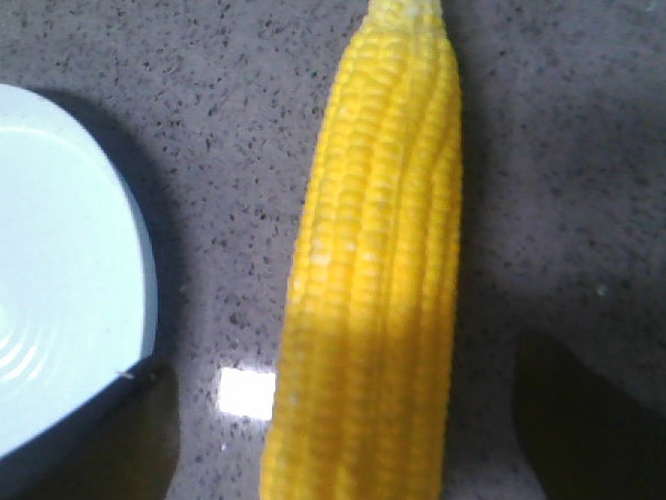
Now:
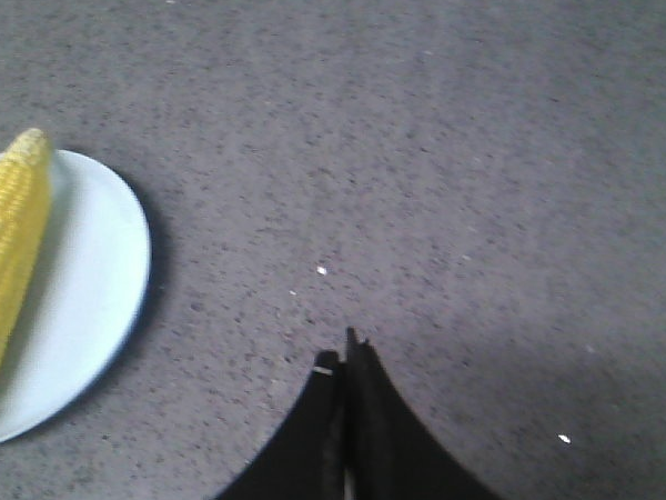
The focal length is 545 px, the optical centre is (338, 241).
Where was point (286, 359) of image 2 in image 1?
hidden
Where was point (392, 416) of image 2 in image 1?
on the gripper
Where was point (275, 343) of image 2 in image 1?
hidden
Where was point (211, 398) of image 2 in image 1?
hidden
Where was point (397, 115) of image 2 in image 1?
out of view
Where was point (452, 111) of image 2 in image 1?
out of view
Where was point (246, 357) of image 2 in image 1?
hidden
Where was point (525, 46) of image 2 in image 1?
out of view
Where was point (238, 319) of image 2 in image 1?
hidden
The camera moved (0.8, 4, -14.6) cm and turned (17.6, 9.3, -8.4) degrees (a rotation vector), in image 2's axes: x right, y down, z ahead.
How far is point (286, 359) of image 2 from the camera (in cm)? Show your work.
Same point in image 1: hidden, so can't triangulate
Depth by eye ≈ 30.1 cm
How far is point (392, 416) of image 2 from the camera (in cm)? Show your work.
Same point in image 1: it moves with the camera, so can't triangulate
Depth by eye ≈ 8.5 cm
